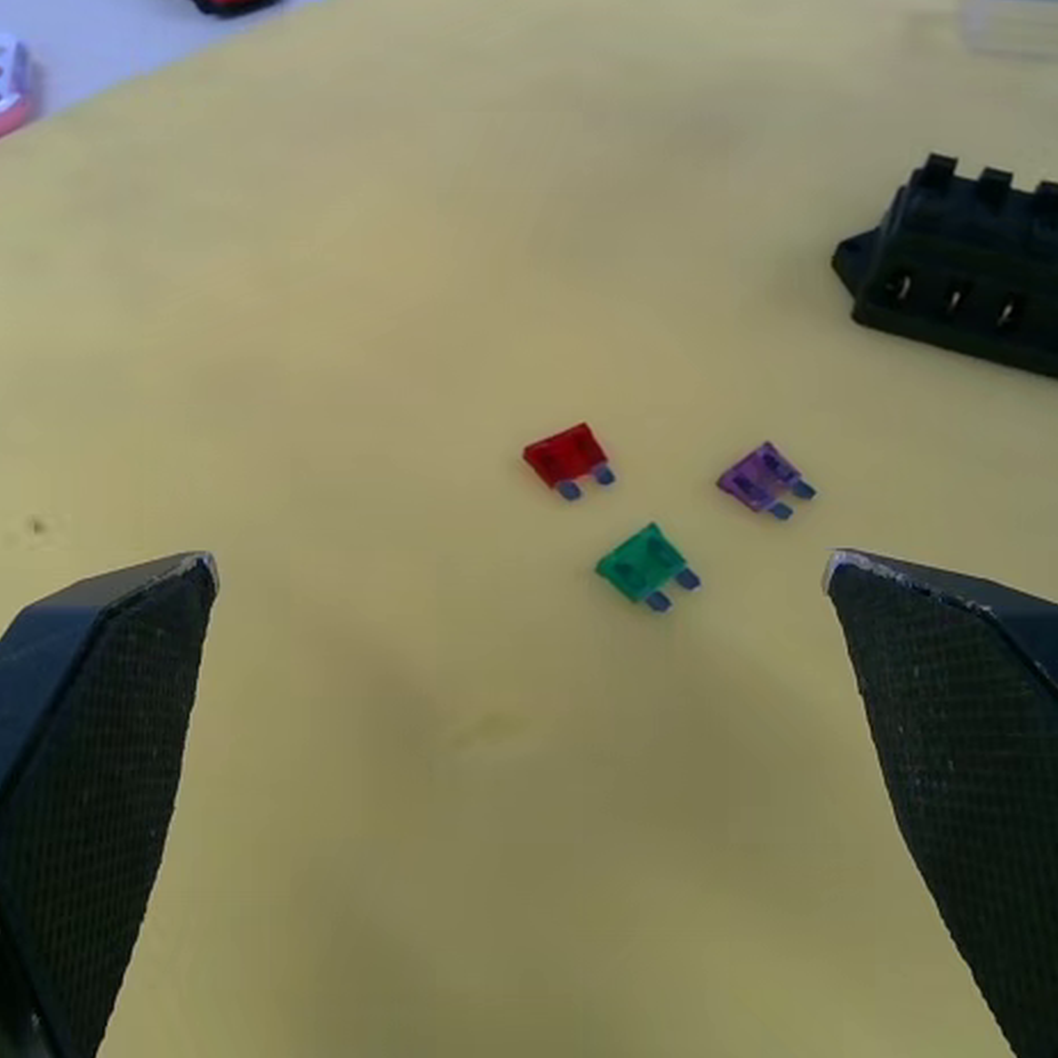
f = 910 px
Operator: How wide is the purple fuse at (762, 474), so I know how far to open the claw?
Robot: 1.8 centimeters
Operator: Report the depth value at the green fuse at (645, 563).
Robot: 21.0 centimeters
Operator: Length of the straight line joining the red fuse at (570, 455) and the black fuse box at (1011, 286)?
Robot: 13.1 centimeters
